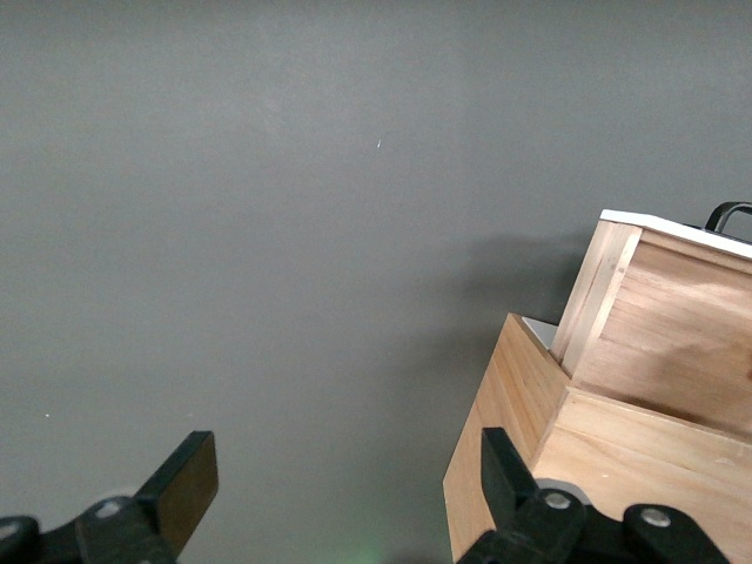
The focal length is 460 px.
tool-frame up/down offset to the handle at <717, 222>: up by 9.6 cm
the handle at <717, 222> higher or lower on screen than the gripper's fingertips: higher
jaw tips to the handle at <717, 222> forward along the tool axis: 21.0 cm
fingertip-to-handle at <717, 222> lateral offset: right by 28.3 cm
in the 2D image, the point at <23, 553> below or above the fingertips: below
